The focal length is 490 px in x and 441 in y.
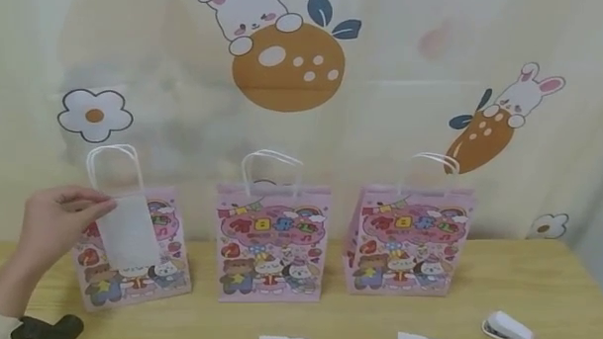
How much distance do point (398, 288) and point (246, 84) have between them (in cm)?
41.7

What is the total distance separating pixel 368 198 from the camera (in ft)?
2.131

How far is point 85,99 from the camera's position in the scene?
22.66 inches

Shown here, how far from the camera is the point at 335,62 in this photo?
0.567 metres

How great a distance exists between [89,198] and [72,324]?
0.161 meters

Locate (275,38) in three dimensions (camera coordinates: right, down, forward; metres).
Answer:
(-0.030, -0.165, 0.538)

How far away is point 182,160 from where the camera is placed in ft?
2.290

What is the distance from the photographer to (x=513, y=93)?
70.3cm

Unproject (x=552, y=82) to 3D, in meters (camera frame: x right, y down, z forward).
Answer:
(0.350, -0.137, 0.703)

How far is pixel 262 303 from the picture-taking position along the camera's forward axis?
2.448 feet

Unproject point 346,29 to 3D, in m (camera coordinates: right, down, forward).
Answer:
(0.050, -0.175, 0.538)

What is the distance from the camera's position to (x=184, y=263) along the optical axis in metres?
0.706

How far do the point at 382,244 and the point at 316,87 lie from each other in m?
0.274

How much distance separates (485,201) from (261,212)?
41.2 centimetres

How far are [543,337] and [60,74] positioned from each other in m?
0.744

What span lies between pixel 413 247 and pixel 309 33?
37.3 centimetres

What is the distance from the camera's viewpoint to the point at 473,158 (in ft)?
2.518

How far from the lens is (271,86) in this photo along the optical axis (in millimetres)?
585
